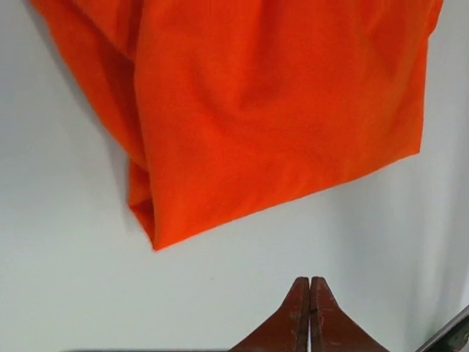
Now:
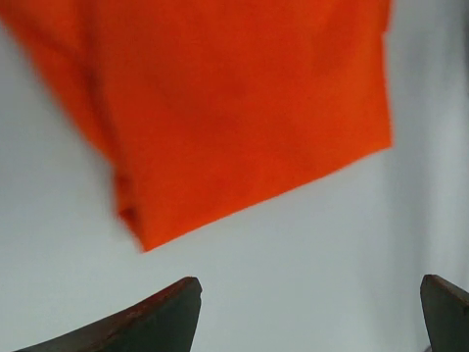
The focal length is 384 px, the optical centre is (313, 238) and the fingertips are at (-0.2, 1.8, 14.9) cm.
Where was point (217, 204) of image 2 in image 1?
[237, 204]
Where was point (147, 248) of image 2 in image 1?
[157, 247]
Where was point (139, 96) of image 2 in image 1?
[172, 88]
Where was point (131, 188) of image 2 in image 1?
[149, 183]
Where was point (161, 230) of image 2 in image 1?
[174, 229]
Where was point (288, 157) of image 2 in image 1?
[318, 158]
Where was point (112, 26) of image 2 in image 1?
[158, 15]
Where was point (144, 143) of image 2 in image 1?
[170, 137]
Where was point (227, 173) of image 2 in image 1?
[252, 171]
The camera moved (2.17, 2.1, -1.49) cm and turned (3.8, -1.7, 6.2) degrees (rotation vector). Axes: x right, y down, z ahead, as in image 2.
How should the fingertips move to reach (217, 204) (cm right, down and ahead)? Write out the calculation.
In image 1: (237, 204)
Lens distortion: small
Corrected for the turn = (237, 204) rotated by (-3.8, 1.7, -6.2) degrees = (247, 237)
Shift in y = 237 - 204 = 33 px
Pixels from centre = 237 - 238 = -1 px
Depth = (focal length · move down - pixels from centre · move ahead) / shift = (384 · 2.1 - (-1) · (-1.49)) / 33 = (806.4 - 1.49) / 33 = 804.91 / 33 = 24.4 cm
Right of the camera = (x - centre x) · depth / focal length = (217 - 313) · 24.4 / 384 = -6.1 cm
Down from the camera = (y - centre y) · depth / focal length = (204 - 238) · 24.4 / 384 = -2.2 cm
From the fingertips = (right, down, depth) - fingertips = (-6.1, -2.2, 24.4) - (-0.2, 1.8, 14.9) = (-5.9, -4.0, 9.5) cm
Between the fingers? no
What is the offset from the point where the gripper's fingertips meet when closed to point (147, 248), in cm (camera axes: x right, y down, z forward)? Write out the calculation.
In image 1: (157, 247)
Lens distortion: small
Corrected for the turn = (157, 247) rotated by (-3.8, 1.7, -6.2) degrees = (173, 288)
Shift in y = 288 - 248 = 40 px
Pixels from centre = 288 - 238 = 50 px
Depth = (focal length · move down - pixels from centre · move ahead) / shift = (384 · 2.1 - 50 · (-1.49)) / 40 = (806.4 - (-74.5)) / 40 = 880.9 / 40 = 22.0 cm
Right of the camera = (x - centre x) · depth / focal length = (147 - 313) · 22.0 / 384 = -9.5 cm
Down from the camera = (y - centre y) · depth / focal length = (248 - 238) · 22.0 / 384 = 0.6 cm
From the fingertips = (right, down, depth) - fingertips = (-9.5, 0.6, 22.0) - (-0.2, 1.8, 14.9) = (-9.3, -1.2, 7.1) cm
Between the fingers? no
